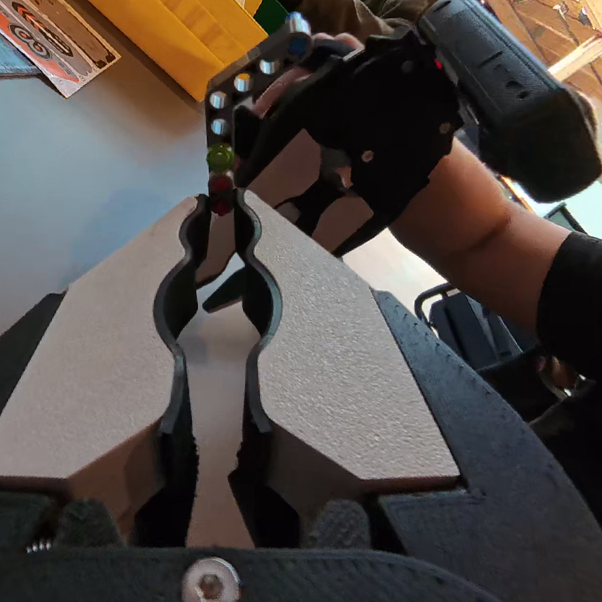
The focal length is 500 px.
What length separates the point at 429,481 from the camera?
7.0cm

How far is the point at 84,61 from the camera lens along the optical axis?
35.7 centimetres

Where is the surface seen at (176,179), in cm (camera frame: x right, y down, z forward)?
(-10.3, -10.1, 38.2)

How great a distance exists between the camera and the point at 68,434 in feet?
0.224

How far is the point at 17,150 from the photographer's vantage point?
9.93 inches

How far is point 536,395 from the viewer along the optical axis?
1.013 m

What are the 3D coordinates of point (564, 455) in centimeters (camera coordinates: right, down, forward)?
(19.3, 11.0, 43.3)

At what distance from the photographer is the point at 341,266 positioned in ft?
0.343

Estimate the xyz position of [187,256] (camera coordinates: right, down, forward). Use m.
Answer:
(-0.025, -0.010, 0.103)

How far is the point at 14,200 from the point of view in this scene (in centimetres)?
23.4

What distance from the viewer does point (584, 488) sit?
41.0 cm

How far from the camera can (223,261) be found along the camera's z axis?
24.2 cm
